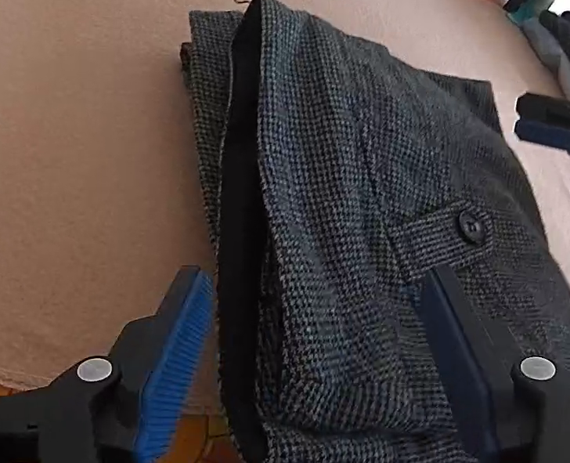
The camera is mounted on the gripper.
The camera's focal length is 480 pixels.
<question>In this picture, how far from the camera is pixel 405,448?</question>
<answer>13.9 cm</answer>
<question>Need depth of pixel 340,231 from the camera.</question>
<answer>16.7 cm</answer>
<question>How far are pixel 202,22 and pixel 134,70 from each other?</question>
<answer>4.4 cm</answer>
<question>Find the depth of pixel 134,70.</question>
<answer>23.1 cm</answer>
<question>the depth at pixel 478,437?</question>
<answer>7.3 cm</answer>
<question>Which one is closer to the lens, pixel 149,431 or pixel 450,186, in this image?</question>
<answer>pixel 149,431</answer>
<question>What depth does the camera see pixel 202,22 at?</question>
<answer>23.3 cm</answer>
